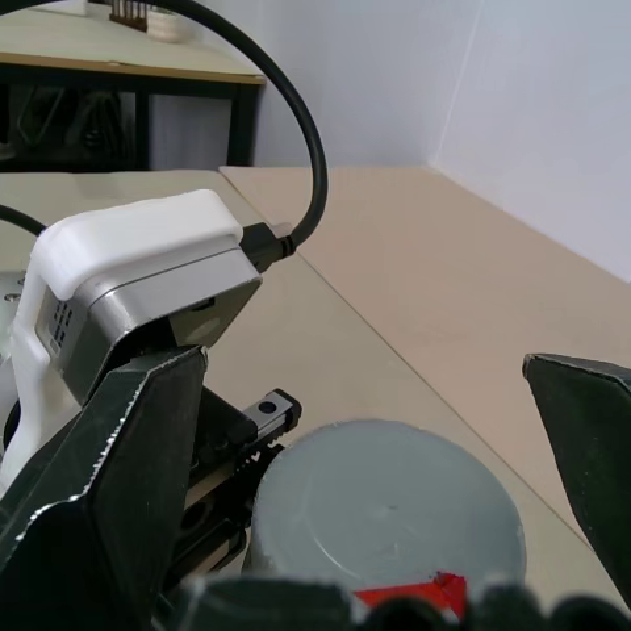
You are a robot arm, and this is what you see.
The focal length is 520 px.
object length the grey lid = 4.8 centimeters
sensor-to-grey lid distance = 9.0 centimeters
